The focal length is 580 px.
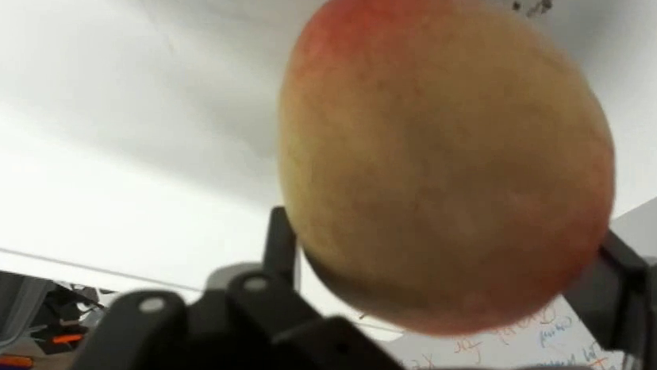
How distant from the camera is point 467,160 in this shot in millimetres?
121

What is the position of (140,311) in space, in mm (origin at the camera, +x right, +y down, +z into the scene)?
(-35, 24, 109)

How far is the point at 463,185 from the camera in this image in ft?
0.398

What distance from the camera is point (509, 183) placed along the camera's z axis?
0.121 m

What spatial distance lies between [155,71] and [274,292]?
8.2 cm

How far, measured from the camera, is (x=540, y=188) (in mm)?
122

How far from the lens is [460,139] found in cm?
12.2

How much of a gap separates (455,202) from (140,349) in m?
0.067

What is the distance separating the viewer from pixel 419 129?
0.123m

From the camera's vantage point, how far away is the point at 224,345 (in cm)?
11.1

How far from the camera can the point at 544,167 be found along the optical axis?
0.122m

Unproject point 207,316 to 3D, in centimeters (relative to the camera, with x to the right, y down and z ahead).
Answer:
(-2.4, 2.6, 11.4)

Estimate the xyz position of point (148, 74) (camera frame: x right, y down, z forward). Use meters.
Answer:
(-0.050, -0.031, 0.166)

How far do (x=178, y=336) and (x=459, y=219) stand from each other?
0.061 m

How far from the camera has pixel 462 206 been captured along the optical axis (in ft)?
0.397
